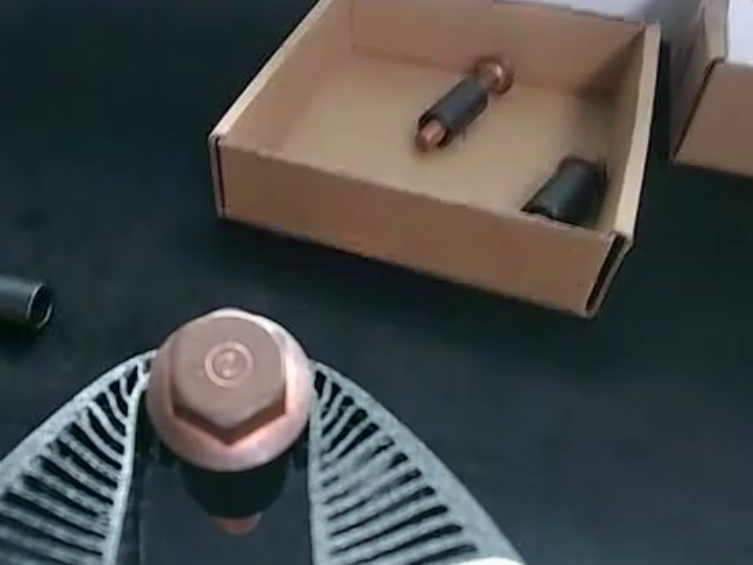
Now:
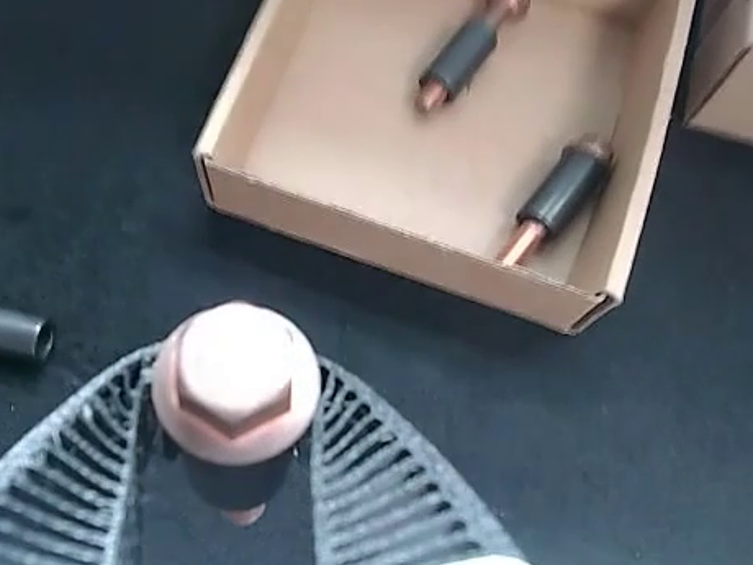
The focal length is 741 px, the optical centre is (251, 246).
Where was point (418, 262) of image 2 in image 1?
[424, 239]
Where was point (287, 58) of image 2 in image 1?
[297, 113]
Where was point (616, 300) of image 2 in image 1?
[626, 241]
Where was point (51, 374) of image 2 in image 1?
[44, 345]
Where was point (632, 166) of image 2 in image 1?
[622, 164]
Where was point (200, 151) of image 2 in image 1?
[215, 134]
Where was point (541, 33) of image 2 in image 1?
[526, 103]
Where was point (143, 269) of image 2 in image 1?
[149, 262]
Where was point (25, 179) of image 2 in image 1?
[44, 194]
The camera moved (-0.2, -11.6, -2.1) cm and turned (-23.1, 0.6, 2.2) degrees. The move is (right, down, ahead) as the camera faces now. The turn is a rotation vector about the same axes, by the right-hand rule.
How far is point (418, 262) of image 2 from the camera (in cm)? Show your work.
Match in image 1: (424, 239)
Lens distortion: small
Corrected for the turn = (424, 239) rotated by (23.1, -0.6, -2.2) degrees = (425, -85)
Shift in y = -85 - 262 = -347 px
Pixels from centre = -85 - 246 = -331 px
Depth = (focal length * move down - pixels from centre * move ahead) / shift = (741 * (-11.6) - (-331) * (-2.1)) / (-347) = (-8595.6 - 695.1) / (-347) = -9290.7 / (-347) = 26.8 cm
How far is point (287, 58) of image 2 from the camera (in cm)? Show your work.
Match in image 1: (297, 113)
Lens distortion: small
Corrected for the turn = (297, 113) rotated by (23.1, -0.6, -2.2) degrees = (284, -242)
Shift in y = -242 - 58 = -300 px
Pixels from centre = -242 - 246 = -488 px
Depth = (focal length * move down - pixels from centre * move ahead) / shift = (741 * (-11.6) - (-488) * (-2.1)) / (-300) = (-8595.6 - 1024.8) / (-300) = -9620.4 / (-300) = 32.1 cm
